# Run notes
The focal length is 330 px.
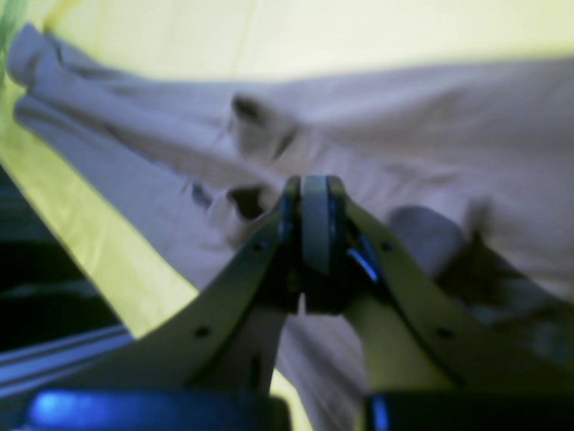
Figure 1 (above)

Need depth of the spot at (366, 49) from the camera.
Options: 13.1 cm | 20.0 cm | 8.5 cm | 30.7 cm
20.0 cm
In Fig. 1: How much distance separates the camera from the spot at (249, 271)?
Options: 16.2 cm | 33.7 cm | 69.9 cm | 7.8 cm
7.8 cm
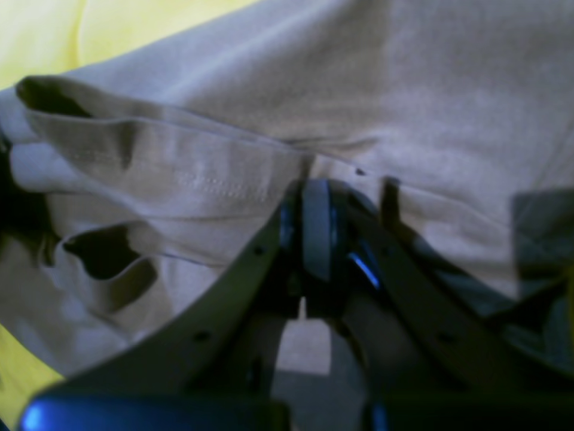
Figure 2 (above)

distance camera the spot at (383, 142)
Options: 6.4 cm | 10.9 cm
10.9 cm
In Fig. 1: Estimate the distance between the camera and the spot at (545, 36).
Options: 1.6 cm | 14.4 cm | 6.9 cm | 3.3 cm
14.4 cm
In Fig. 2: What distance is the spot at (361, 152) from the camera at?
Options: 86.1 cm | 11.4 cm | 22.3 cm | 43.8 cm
11.4 cm
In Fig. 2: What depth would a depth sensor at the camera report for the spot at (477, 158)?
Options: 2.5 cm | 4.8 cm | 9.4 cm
9.4 cm
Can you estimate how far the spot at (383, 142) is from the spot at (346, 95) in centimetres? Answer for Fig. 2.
2.1 cm.
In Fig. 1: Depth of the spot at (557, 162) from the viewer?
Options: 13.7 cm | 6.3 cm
13.7 cm
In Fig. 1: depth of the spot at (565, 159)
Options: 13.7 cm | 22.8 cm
13.7 cm
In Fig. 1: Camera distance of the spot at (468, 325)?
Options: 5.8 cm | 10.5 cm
5.8 cm
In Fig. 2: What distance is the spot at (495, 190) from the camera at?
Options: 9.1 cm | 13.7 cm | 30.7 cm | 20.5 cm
9.1 cm
